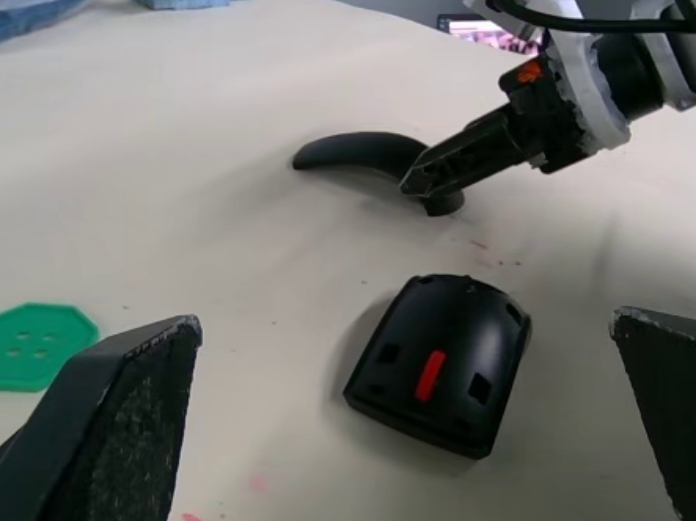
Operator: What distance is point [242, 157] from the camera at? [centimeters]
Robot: Around 41.6 cm.
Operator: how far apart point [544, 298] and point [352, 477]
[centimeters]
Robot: Around 16.3 cm.
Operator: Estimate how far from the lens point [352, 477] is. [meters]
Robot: Estimated at 0.212 m.
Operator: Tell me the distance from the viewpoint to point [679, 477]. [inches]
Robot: Point [679, 477] sits about 3.3 in away.
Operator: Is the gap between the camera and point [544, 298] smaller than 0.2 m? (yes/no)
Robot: No
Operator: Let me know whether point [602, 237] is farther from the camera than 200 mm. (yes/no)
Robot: Yes
